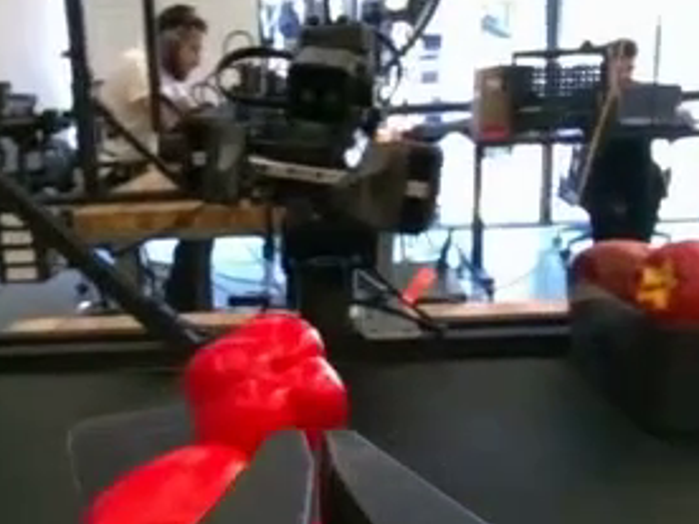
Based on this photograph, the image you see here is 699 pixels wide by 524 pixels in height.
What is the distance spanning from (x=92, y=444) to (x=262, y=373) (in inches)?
4.16

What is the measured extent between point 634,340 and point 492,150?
328.6cm

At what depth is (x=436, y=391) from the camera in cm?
69.8

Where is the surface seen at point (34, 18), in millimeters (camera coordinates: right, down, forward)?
(-1341, -1029, 3461)

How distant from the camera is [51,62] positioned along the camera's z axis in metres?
3.479

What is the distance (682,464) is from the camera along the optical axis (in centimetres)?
55.9

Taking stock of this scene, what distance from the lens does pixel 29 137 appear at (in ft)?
9.293

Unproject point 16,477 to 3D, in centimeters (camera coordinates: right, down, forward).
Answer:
(-23.2, 14.9, 54.1)

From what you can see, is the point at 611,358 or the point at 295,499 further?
the point at 611,358

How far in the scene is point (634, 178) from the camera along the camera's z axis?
3699 millimetres

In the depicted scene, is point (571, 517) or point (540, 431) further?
point (540, 431)

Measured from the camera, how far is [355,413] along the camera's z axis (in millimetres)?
651

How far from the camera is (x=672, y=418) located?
60.5cm

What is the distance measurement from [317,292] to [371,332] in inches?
2.81

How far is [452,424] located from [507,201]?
334.1 cm

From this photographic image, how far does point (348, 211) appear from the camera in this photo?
1.898ft

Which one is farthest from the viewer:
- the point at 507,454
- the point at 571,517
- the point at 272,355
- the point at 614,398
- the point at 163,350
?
the point at 163,350

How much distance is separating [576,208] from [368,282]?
3132 millimetres

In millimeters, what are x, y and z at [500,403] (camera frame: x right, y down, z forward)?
(119, 115, 669)

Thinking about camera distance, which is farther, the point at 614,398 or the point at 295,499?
the point at 614,398

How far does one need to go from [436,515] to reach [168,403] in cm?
63.6

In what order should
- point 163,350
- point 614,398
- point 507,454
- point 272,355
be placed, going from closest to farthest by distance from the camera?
point 272,355
point 507,454
point 614,398
point 163,350

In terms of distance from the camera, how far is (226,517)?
0.249ft
